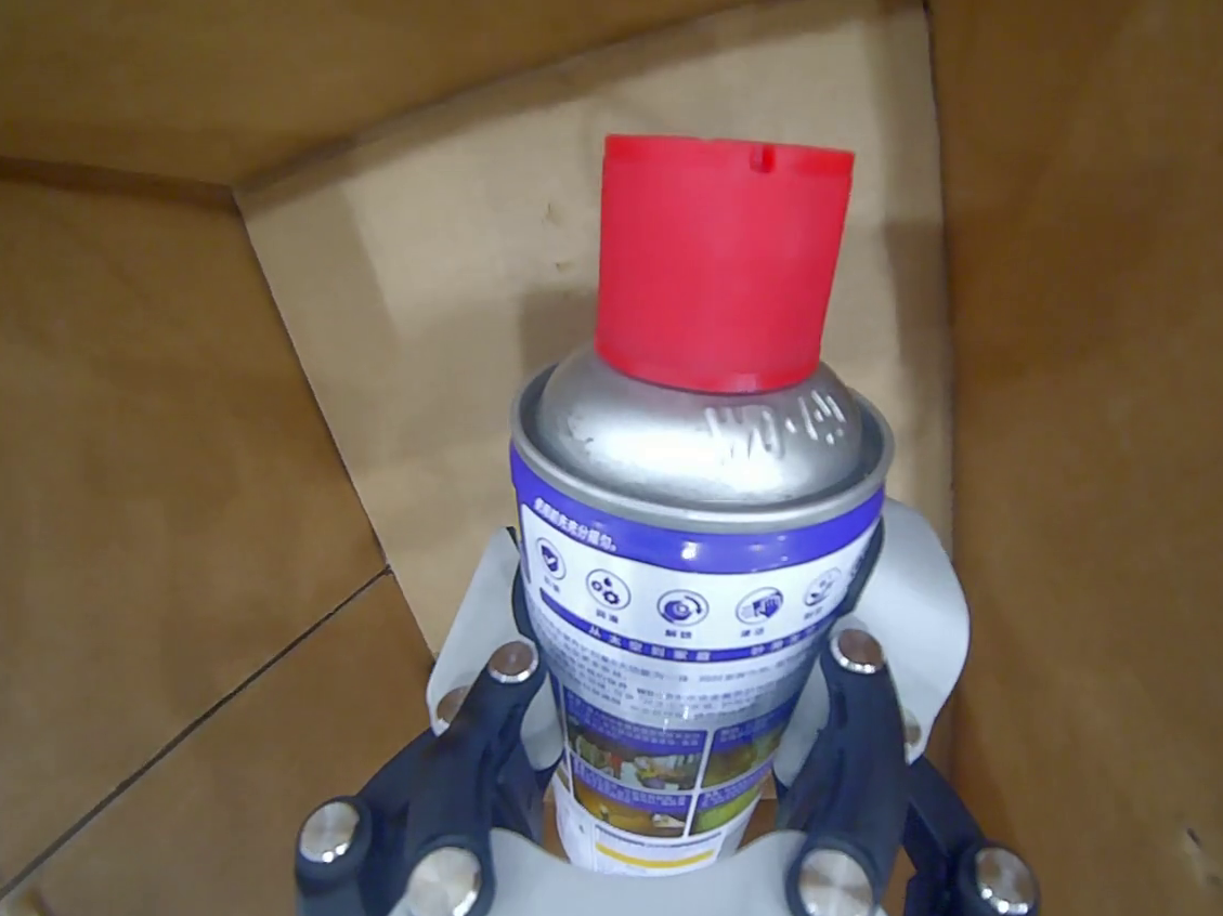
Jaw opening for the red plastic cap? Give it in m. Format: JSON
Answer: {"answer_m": 0.032}
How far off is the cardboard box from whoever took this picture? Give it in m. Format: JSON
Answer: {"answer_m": 0.084}
